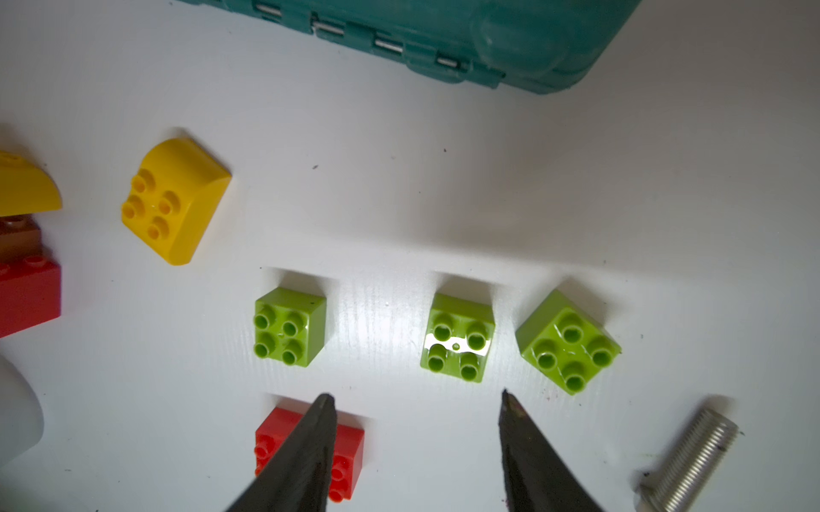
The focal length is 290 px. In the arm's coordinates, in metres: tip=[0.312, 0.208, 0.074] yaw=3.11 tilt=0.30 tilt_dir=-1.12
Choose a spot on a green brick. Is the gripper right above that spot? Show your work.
Green brick: pixel (458, 341)
Going straight down, the gripper lands at: (432, 341)
Gap right in the picture: about 0.013 m
Gap up in the picture: about 0.000 m
Picture right, in the arm's axes = (cos(yaw), sin(yaw)) = (cos(3.11), sin(3.11)) = (-1.000, 0.032)
Picture up, in the arm's axes = (-sin(yaw), cos(yaw)) = (-0.032, -1.000)
Move = gap right * picture right + gap up * picture up = 0.013 * (-1.000, 0.032) + 0.000 * (-0.032, -1.000) = (-0.013, 0.000) m
New position = tip + move = (0.312, 0.208) + (-0.013, 0.000) = (0.299, 0.208) m
Distance to move = sqrt((-0.013)^2 + 0.000^2) = 0.013 m
Lined up (within 0.02 m)? 0.013 < 0.02, so yes
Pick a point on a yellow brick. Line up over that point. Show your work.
Yellow brick: pixel (177, 200)
Going straight down, the gripper lands at: (432, 341)
Gap right in the picture: about -0.131 m
Gap up in the picture: about 0.062 m
Picture right, in the arm's axes = (cos(yaw), sin(yaw)) = (cos(3.11), sin(3.11)) = (-1.000, 0.032)
Picture up, in the arm's axes = (-sin(yaw), cos(yaw)) = (-0.032, -1.000)
Move = gap right * picture right + gap up * picture up = -0.131 * (-1.000, 0.032) + 0.062 * (-0.032, -1.000) = (0.129, -0.066) m
New position = tip + move = (0.312, 0.208) + (0.129, -0.066) = (0.441, 0.142) m
Distance to move = sqrt(0.129^2 + (-0.066)^2) = 0.145 m
Lined up before the move (within 0.02 m)? 0.145 >= 0.02, so no
